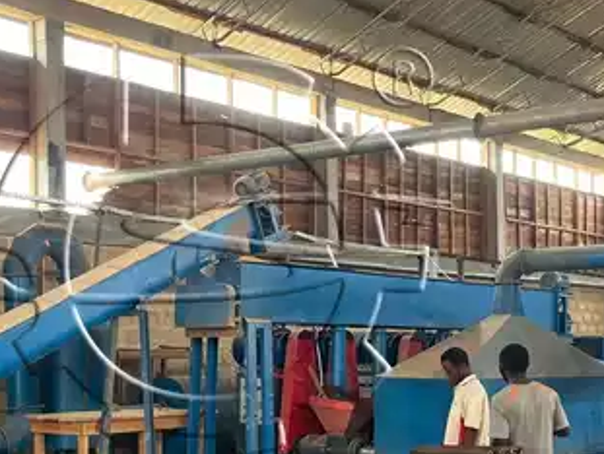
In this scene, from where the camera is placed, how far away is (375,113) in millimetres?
21687

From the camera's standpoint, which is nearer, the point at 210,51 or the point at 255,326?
the point at 255,326

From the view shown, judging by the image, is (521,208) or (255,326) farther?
(521,208)

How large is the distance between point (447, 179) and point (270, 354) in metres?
16.2

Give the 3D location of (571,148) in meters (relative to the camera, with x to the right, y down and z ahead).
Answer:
(6.88, -1.99, 28.06)

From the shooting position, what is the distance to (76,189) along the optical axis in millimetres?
15154

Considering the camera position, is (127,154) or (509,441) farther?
(127,154)

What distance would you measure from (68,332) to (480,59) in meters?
16.5

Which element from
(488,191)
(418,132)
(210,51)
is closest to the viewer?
(418,132)

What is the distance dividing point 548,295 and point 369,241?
9026 millimetres

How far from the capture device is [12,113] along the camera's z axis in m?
14.7

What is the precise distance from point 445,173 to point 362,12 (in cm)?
585

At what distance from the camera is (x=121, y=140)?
1605 cm

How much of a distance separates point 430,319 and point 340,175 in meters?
10.6

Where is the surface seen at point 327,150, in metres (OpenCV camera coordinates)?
(0.23, -0.73, 10.18)

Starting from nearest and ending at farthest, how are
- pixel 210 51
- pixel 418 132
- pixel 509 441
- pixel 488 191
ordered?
1. pixel 509 441
2. pixel 418 132
3. pixel 210 51
4. pixel 488 191

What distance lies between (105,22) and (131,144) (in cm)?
187

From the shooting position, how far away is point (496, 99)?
77.1 feet

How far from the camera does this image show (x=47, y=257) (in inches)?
453

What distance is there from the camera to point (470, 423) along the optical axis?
23.0 feet

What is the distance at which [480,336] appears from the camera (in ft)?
32.1

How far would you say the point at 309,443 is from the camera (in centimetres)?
1093

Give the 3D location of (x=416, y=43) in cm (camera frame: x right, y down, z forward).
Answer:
(212, -343, 2033)
